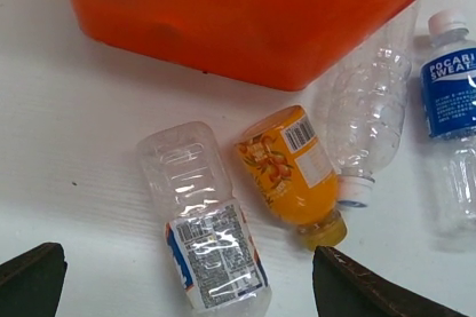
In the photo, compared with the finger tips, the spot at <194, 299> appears lower.
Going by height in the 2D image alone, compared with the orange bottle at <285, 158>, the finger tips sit lower.
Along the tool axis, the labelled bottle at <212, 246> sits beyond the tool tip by 4 inches.
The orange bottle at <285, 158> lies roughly 8 inches from the fingertips.
